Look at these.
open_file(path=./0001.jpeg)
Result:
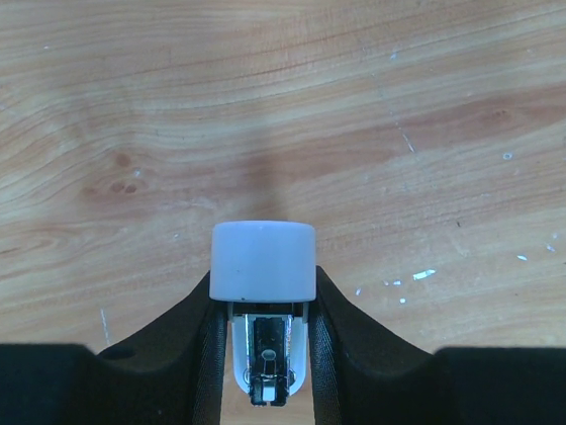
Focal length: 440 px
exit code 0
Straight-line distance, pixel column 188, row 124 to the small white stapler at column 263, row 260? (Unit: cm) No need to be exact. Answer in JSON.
{"estimate_cm": 8}
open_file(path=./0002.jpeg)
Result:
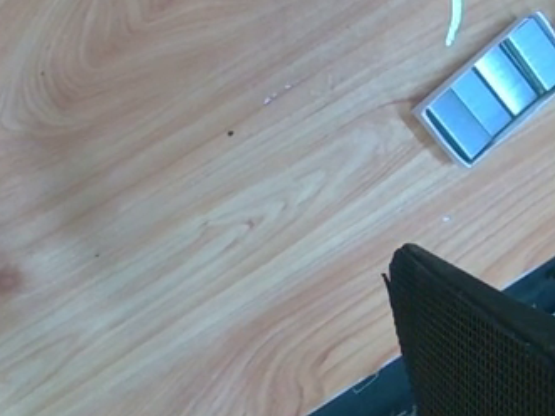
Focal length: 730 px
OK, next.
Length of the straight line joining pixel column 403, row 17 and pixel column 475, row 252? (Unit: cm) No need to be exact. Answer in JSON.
{"estimate_cm": 10}
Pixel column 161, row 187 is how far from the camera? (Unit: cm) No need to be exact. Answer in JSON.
{"estimate_cm": 28}
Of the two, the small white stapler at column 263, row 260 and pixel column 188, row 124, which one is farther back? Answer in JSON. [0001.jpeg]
{"estimate": "pixel column 188, row 124"}
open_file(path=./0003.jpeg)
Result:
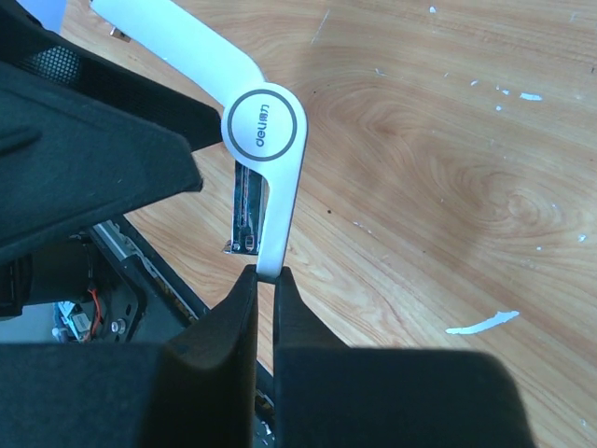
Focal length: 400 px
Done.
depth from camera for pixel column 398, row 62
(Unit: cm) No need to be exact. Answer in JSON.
{"estimate_cm": 22}
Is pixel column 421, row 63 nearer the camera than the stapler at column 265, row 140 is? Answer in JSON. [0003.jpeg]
{"estimate": false}
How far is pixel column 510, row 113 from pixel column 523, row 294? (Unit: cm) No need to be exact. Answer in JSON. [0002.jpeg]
{"estimate_cm": 8}
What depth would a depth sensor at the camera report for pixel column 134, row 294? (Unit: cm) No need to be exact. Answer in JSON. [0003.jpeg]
{"estimate_cm": 35}
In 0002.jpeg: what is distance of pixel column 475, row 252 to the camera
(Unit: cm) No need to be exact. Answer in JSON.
{"estimate_cm": 31}
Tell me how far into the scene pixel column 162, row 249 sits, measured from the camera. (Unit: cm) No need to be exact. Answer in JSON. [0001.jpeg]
{"estimate_cm": 17}
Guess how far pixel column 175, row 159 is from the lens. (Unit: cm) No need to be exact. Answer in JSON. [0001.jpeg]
{"estimate_cm": 17}
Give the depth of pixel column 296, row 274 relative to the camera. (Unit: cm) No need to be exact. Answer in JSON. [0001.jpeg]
{"estimate_cm": 11}
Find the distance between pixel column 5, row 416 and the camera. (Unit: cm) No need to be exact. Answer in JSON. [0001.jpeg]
{"estimate_cm": 3}
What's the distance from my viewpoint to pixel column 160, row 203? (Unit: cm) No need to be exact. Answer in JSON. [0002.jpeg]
{"estimate_cm": 28}
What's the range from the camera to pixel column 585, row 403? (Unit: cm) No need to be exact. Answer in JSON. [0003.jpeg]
{"estimate_cm": 17}
